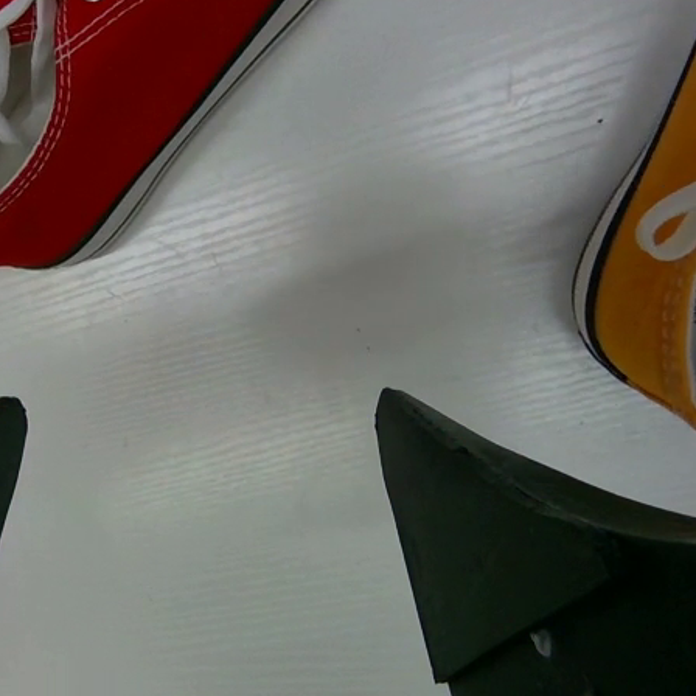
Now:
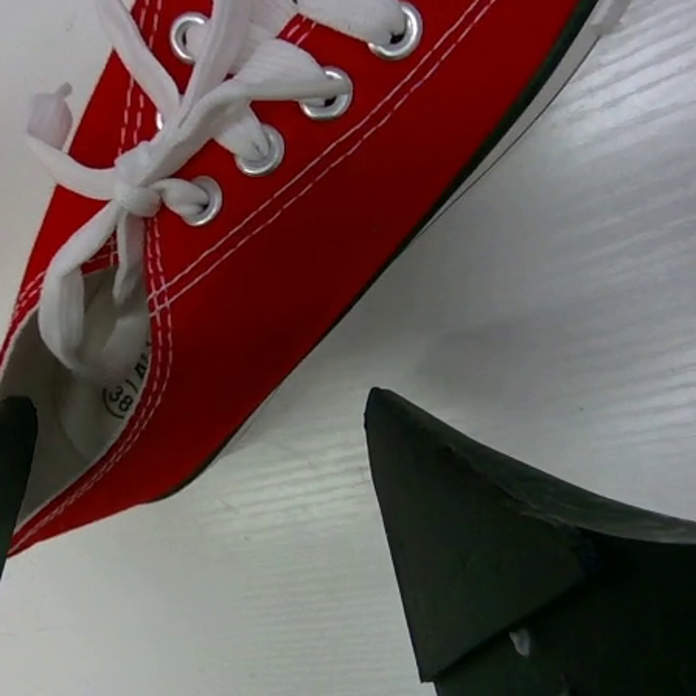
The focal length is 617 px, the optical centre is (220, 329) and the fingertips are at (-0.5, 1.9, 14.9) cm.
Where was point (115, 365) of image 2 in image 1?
[32, 134]
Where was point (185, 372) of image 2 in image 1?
[80, 121]
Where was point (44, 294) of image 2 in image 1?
out of view
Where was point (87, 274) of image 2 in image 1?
[13, 44]
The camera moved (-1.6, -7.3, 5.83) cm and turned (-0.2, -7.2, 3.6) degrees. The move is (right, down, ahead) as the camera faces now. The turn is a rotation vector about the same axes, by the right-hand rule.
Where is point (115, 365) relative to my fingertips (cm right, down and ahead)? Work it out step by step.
Same point in image 1: (32, 134)
Lens distortion: small
Without the rotation = (32, 134) rotated by (0.2, 7.2, -3.6) degrees = (102, 147)
Disparity in y = 147 - 365 = -218 px
Pixels from centre = 147 - 329 = -182 px
Depth = (focal length * move down - pixels from centre * move ahead) / disparity = (617 * (-7.3) - (-182) * 5.83) / (-218) = (-4504.1 - (-1061.06)) / (-218) = -3443.04 / (-218) = 15.8 cm
Right of the camera = (x - centre x) * depth / focal length = (115 - 220) * 15.8 / 617 = -2.7 cm
Down from the camera = (y - centre y) * depth / focal length = (365 - 329) * 15.8 / 617 = 0.9 cm
Offset = (right, down, depth) - fingertips = (-2.7, 0.9, 15.8) - (-0.5, 1.9, 14.9) = (-2.2, -1.0, 0.9) cm
Would the fingertips close on that exact spot? maybe
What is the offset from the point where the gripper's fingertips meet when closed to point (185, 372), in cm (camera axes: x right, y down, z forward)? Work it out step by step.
Same point in image 1: (80, 121)
Lens distortion: small
Without the rotation = (80, 121) rotated by (0.2, 7.2, -3.6) degrees = (147, 130)
Disparity in y = 130 - 372 = -242 px
Pixels from centre = 130 - 329 = -199 px
Depth = (focal length * move down - pixels from centre * move ahead) / disparity = (617 * (-7.3) - (-199) * 5.83) / (-242) = (-4504.1 - (-1160.17)) / (-242) = -3343.93 / (-242) = 13.8 cm
Right of the camera = (x - centre x) * depth / focal length = (185 - 220) * 13.8 / 617 = -0.8 cm
Down from the camera = (y - centre y) * depth / focal length = (372 - 329) * 13.8 / 617 = 1.0 cm
Offset = (right, down, depth) - fingertips = (-0.8, 1.0, 13.8) - (-0.5, 1.9, 14.9) = (-0.3, -0.9, -1.1) cm
Would the fingertips close on that exact spot? maybe
